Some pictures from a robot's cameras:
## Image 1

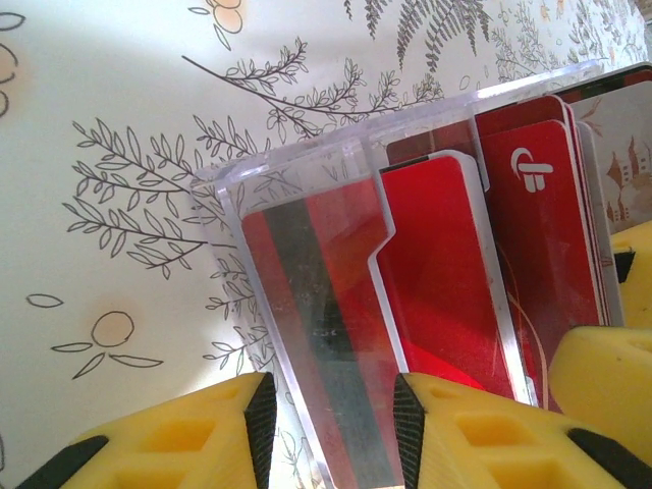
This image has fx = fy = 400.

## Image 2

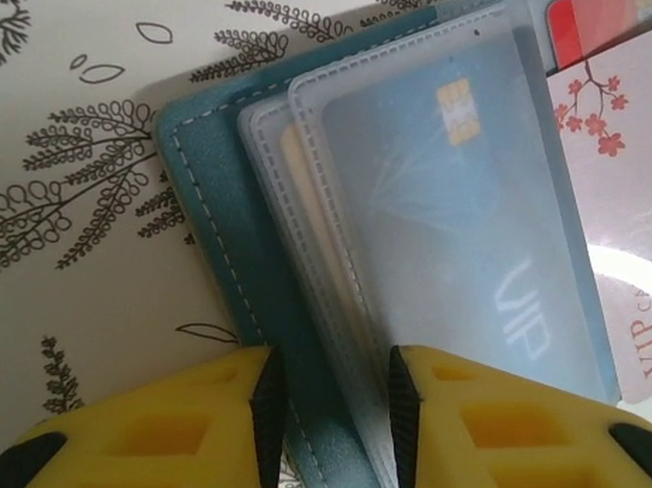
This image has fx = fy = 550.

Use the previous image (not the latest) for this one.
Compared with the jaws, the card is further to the right in the image.
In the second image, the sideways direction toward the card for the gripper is right.
